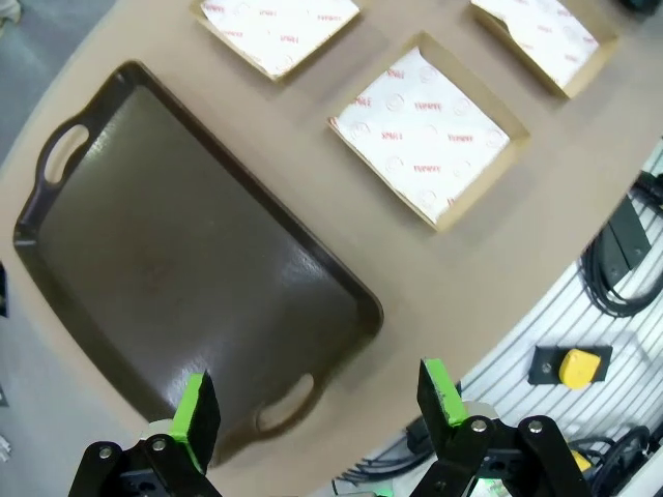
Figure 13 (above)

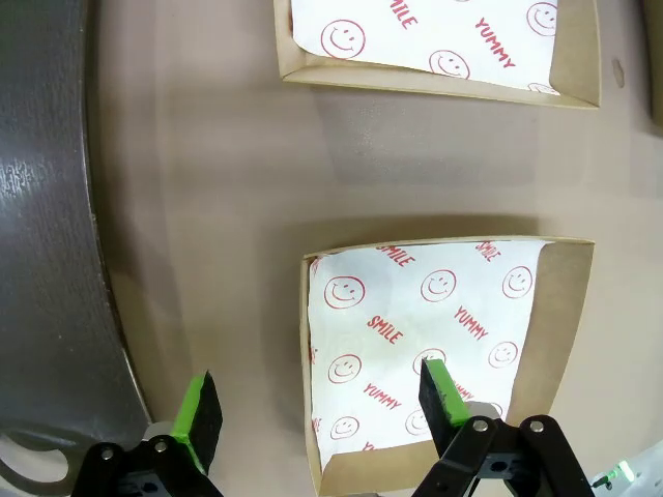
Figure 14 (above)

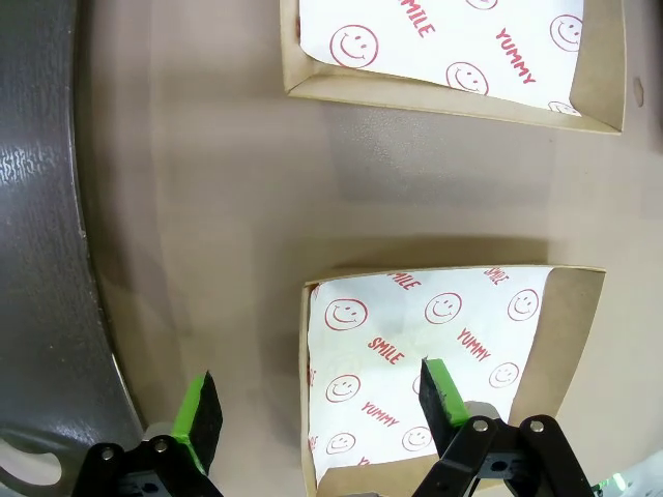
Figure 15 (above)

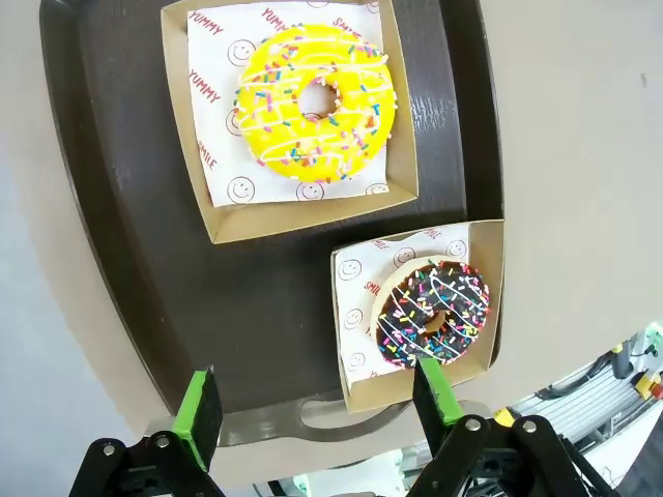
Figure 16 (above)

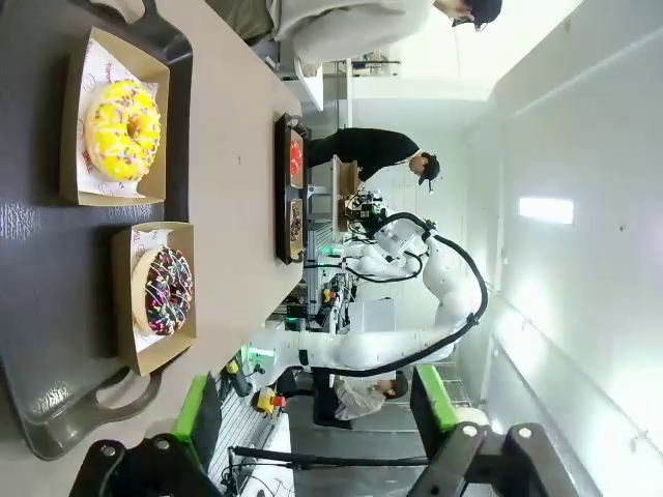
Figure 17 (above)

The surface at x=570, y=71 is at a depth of 195.4 centimetres.
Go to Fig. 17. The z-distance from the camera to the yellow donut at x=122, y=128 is 27.1 centimetres.
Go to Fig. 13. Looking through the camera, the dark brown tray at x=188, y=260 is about 35.9 centimetres away.
